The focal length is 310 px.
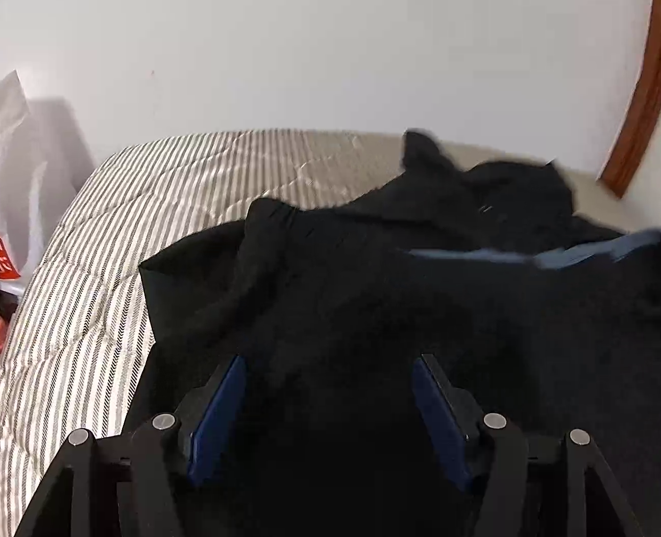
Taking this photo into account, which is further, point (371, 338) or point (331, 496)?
point (371, 338)

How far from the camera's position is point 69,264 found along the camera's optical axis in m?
0.188

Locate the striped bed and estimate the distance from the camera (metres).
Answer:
(94, 279), 0.183 metres

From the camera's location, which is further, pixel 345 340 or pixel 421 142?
pixel 421 142

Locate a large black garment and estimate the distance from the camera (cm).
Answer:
(386, 279), 18.2 cm

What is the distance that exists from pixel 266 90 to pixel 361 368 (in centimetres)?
32.8

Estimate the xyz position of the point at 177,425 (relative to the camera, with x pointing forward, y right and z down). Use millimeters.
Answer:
(69, -41, 42)

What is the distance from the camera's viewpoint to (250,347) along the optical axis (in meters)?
0.148

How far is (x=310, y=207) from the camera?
0.258m

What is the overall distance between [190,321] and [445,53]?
40.6 cm

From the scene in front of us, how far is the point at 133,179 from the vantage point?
0.271 metres

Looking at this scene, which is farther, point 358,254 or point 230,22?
point 230,22

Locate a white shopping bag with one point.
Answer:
[1,169]

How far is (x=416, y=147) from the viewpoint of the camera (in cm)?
22.7

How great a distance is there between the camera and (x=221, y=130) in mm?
351

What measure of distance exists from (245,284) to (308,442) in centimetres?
8.8

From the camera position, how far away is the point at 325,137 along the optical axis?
364 mm

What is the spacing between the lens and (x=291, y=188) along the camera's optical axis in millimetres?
275

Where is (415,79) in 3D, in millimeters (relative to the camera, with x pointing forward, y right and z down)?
(337, 108, -241)

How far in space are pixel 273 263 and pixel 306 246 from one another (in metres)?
0.025

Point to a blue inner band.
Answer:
(563, 254)
